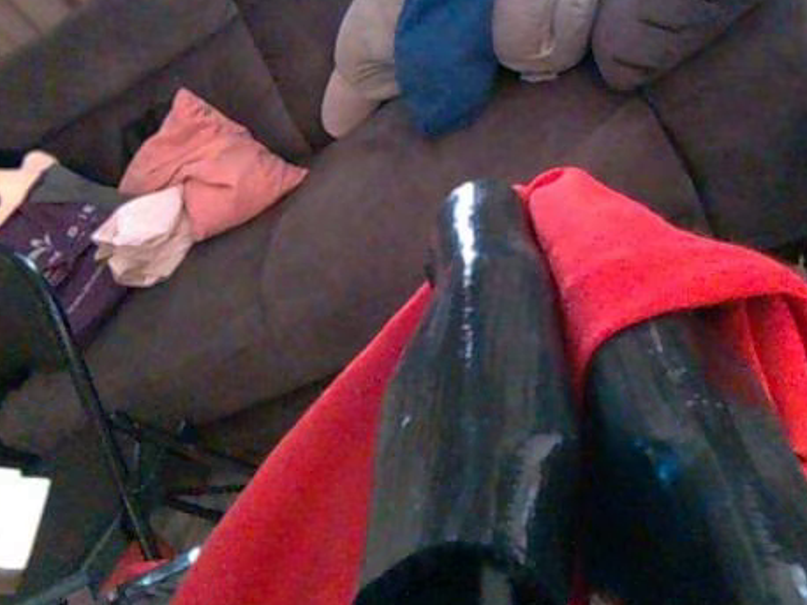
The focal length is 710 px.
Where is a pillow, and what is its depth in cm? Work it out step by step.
Position in the image: (207, 152)
Opposite edges: (188, 213), (244, 127)
Size in the image = √((244 - 188)² + (213 - 127)²) = 103 px
True size ≈ 19.9 cm
Distance = focal length · true size / size in the image = 710 · 19.9 / 103 = 137.2 cm
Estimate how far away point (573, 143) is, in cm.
88.4
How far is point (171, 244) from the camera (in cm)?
127.9
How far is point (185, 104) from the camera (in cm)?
139.4
